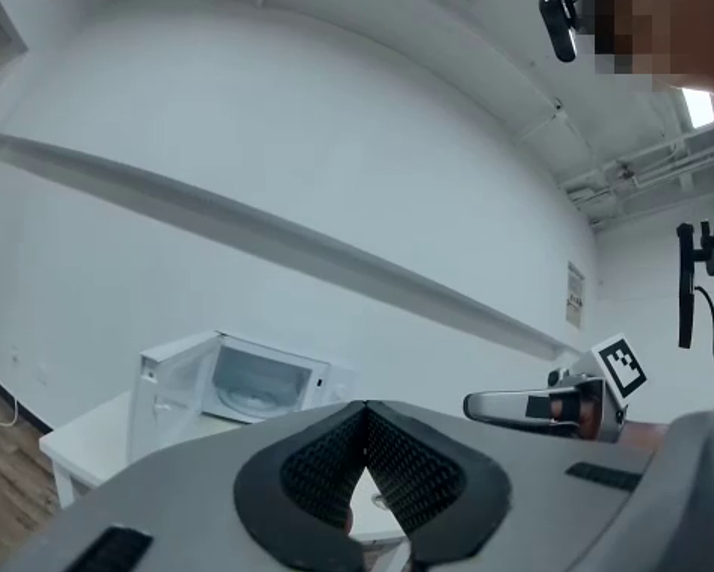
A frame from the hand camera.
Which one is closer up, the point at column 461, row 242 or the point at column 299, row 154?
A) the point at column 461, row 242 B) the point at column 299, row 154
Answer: B
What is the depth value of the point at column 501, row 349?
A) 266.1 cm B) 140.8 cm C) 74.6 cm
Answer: B
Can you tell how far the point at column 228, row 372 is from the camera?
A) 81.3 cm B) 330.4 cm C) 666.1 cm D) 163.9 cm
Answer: A
